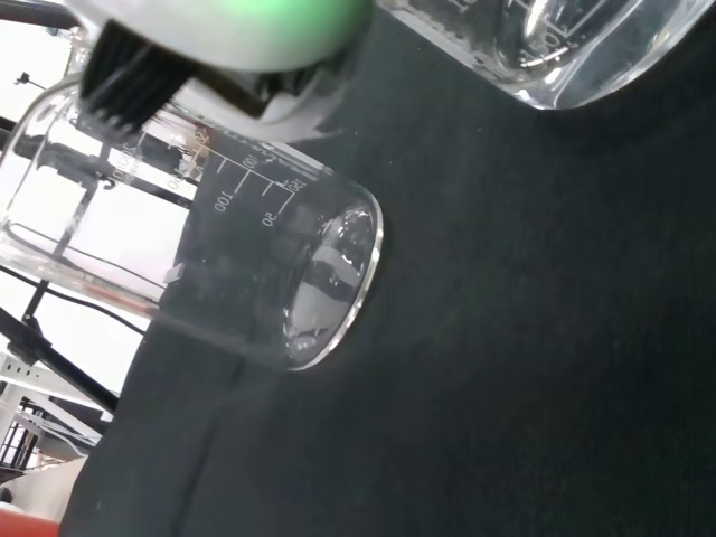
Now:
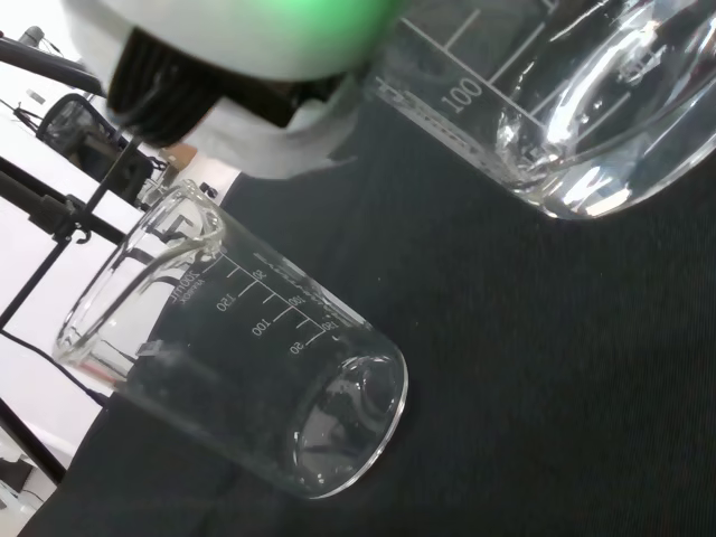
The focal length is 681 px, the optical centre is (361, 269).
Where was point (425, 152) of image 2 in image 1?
out of view
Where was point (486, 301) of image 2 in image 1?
[456, 117]
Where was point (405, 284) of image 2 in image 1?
[381, 131]
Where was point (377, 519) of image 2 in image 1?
[359, 374]
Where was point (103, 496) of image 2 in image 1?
[142, 417]
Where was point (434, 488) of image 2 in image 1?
[410, 326]
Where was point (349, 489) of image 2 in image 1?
[333, 351]
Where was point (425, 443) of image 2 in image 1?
[401, 284]
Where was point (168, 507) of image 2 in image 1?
[190, 413]
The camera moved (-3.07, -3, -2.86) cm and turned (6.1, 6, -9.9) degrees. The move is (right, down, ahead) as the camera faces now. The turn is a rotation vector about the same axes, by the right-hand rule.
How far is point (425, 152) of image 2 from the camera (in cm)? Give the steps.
Match in image 1: out of view, so can't triangulate
Depth ~ 34.5 cm
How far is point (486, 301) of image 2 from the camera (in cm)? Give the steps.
Match in image 1: (456, 117)
Lens distortion: small
With the camera's turn undone = (456, 117) rotated by (-6.1, -6, 9.9) degrees = (401, 204)
Parallax in y = 204 - 301 = -97 px
Pixels from centre = 204 - 269 = -65 px
Depth = (focal length * move down - pixels from centre * move ahead) / parallax = (681 * (-3) - (-65) * (-2.86)) / (-97) = (-2043 - 185.9) / (-97) = -2228.9 / (-97) = 23.0 cm
